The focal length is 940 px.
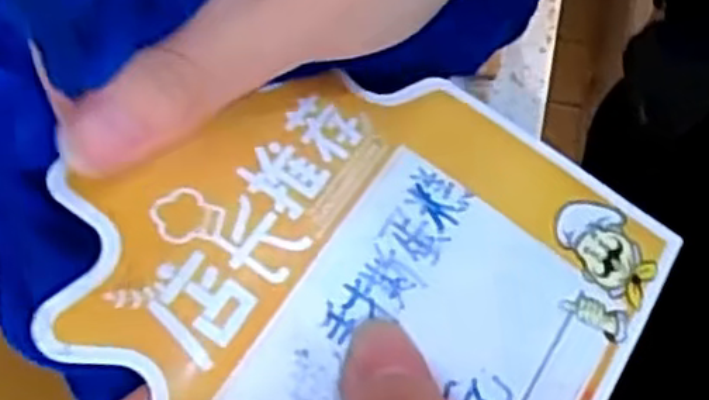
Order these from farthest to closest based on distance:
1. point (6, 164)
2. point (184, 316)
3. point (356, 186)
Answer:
point (6, 164)
point (356, 186)
point (184, 316)

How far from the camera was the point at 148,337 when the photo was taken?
0.173m

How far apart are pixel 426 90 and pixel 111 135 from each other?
0.246 ft

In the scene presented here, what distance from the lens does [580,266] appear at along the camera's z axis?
0.207m

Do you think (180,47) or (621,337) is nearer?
(180,47)

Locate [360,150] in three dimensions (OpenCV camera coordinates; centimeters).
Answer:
(0.1, -1.1, 20.4)

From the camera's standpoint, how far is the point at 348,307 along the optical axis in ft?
0.616

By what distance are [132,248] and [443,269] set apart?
0.063 m

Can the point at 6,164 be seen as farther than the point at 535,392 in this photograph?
Yes

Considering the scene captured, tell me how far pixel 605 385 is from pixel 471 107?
70 mm

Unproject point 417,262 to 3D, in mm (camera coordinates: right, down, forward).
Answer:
(13, 13, 195)

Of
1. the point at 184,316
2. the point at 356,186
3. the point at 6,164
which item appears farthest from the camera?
the point at 6,164

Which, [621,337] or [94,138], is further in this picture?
[621,337]

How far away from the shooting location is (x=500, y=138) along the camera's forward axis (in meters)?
0.216

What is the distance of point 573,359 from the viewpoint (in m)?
0.197

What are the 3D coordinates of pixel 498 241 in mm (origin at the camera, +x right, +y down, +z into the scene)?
(32, 9, 203)

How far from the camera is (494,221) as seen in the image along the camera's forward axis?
0.205m

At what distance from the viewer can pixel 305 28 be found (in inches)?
7.48

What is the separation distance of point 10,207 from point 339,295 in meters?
0.106

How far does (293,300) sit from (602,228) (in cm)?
7.6

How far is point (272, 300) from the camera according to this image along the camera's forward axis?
183 mm

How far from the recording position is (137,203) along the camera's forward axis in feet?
0.610

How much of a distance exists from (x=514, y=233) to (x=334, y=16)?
0.061 metres
